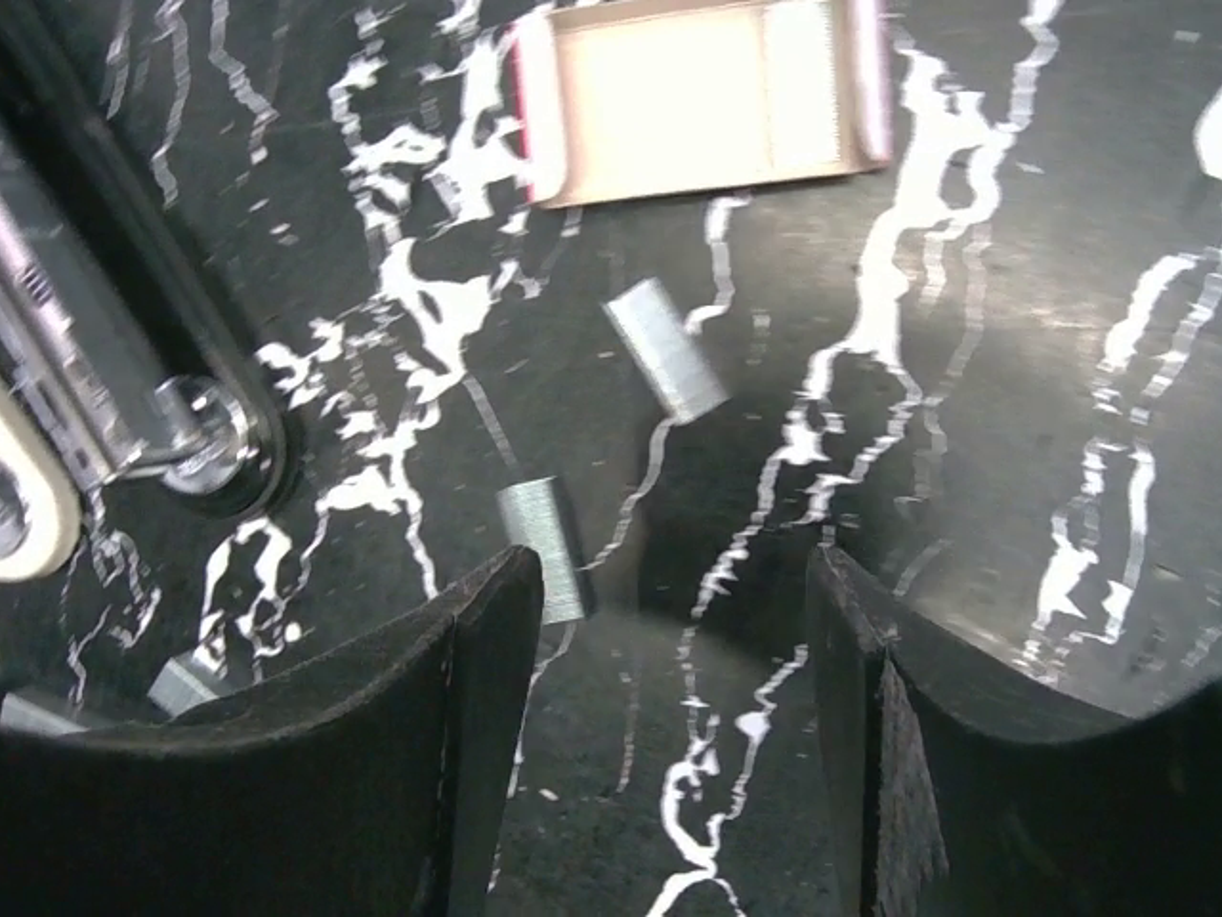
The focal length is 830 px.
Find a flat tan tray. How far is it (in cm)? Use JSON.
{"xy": [703, 96], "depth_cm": 17.7}
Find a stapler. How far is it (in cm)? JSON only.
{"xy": [73, 363], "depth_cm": 18.1}
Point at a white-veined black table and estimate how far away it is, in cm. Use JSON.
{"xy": [1085, 287], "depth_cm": 17.4}
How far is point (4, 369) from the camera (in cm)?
21.9
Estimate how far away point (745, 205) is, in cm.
18.2
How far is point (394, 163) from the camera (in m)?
0.193
